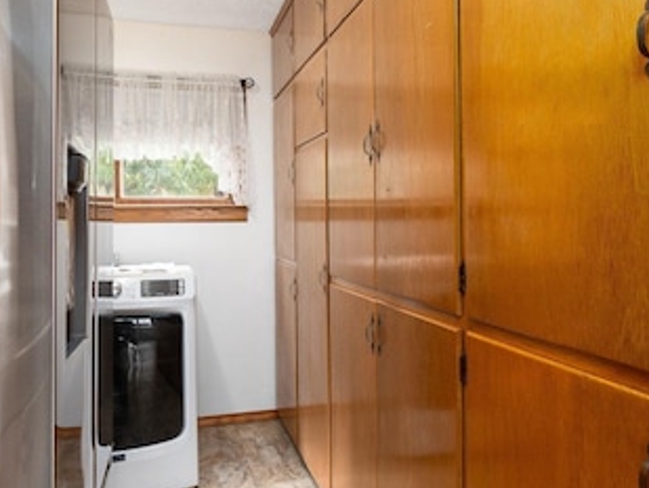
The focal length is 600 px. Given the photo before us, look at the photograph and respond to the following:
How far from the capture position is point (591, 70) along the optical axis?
90 cm

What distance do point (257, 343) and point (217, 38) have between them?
1931mm

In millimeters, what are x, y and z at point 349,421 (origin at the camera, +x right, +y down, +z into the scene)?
(103, 671, 2292)

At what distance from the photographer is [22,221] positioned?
0.84m

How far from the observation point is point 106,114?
1.46m

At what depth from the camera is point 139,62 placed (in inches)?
146

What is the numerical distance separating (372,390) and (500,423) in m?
0.83

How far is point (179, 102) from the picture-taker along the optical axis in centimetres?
374

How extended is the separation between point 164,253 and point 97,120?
2.53 metres

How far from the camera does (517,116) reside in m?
1.10

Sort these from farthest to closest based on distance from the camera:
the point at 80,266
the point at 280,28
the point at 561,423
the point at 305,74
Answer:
1. the point at 280,28
2. the point at 305,74
3. the point at 80,266
4. the point at 561,423

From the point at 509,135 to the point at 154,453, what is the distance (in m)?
2.43

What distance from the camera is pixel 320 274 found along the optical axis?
2714mm

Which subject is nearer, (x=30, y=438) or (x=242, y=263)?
(x=30, y=438)

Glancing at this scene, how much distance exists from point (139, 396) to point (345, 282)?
127 centimetres

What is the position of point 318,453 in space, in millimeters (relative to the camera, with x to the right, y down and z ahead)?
(-20, 975, 2843)

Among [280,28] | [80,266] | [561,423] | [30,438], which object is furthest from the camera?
[280,28]

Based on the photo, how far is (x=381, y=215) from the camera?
187 centimetres

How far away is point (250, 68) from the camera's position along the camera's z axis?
3860 millimetres

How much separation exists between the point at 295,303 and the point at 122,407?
0.97 meters

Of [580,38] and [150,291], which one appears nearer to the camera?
[580,38]

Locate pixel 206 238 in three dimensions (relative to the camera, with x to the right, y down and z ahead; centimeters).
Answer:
(-72, -4, 383)

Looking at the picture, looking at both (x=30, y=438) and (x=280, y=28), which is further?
(x=280, y=28)
